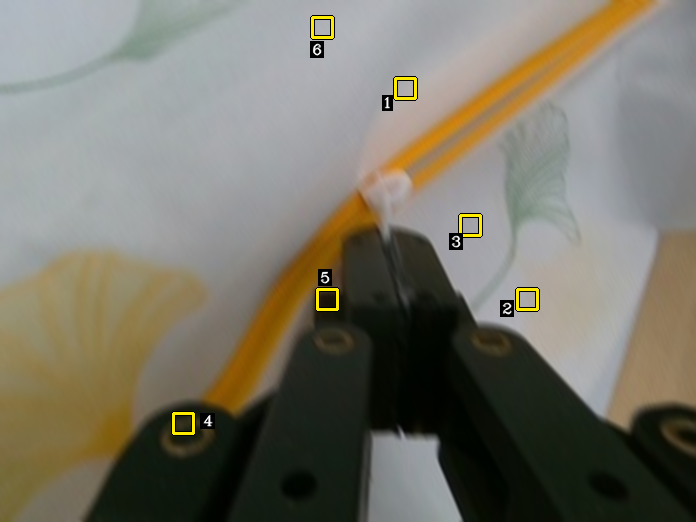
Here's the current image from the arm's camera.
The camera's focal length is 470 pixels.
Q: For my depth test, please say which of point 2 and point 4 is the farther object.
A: Farther: point 2
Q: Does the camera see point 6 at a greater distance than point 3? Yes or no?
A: No
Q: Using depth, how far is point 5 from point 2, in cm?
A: That's roughly 9.0 cm.
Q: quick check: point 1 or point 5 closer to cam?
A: Point 5 is closest.
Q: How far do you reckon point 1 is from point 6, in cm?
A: roughly 2.8 cm
